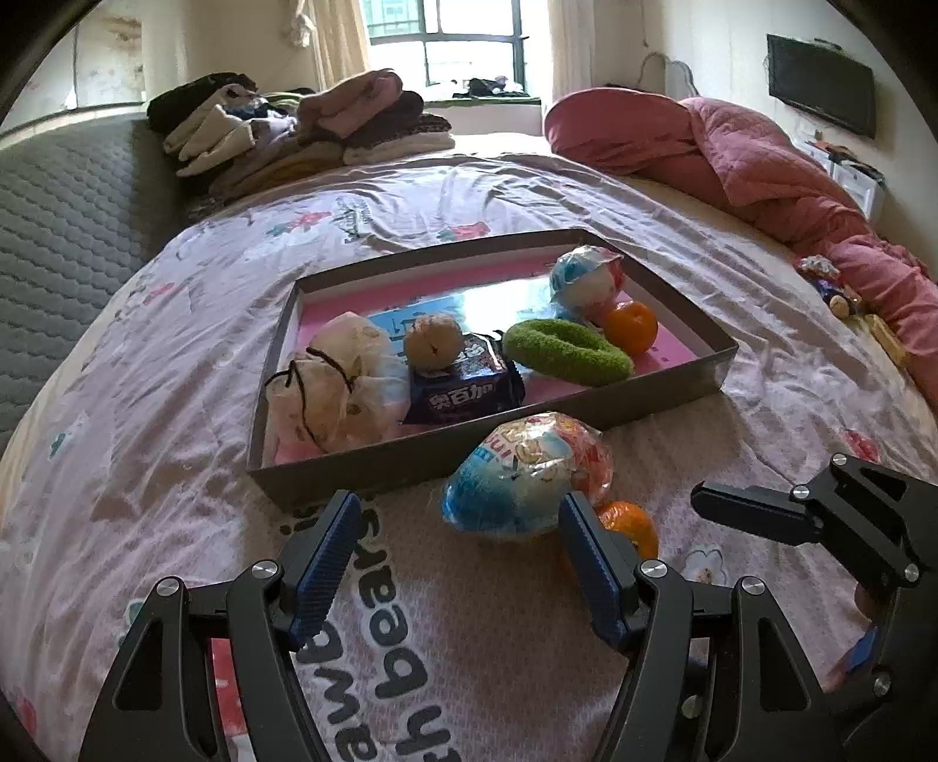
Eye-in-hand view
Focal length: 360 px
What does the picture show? A black gripper is over a bed, near a shallow box holding fruit, wrapped snacks and other small items.
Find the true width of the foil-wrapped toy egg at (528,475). about 44 millimetres
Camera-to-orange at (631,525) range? about 123 millimetres
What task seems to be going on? Moving small items into or out of a box
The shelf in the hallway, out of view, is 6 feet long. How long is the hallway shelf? 6 feet
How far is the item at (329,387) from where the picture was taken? about 172 millimetres
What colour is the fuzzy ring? The fuzzy ring is green.
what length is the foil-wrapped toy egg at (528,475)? about 69 millimetres
